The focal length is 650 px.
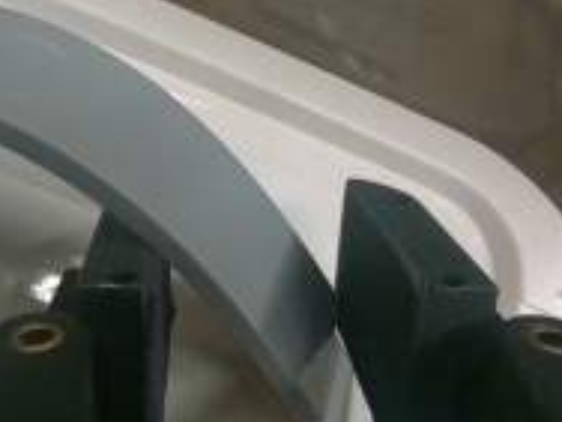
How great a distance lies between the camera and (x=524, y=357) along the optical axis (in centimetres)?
7.3

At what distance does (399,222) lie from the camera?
95 mm

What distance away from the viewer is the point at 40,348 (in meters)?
0.066

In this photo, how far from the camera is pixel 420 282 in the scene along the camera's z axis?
82mm

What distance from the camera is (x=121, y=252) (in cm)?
8.1

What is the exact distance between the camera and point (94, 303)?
0.074 meters

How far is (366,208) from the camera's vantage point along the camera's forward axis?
0.322ft

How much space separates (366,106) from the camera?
0.665 feet
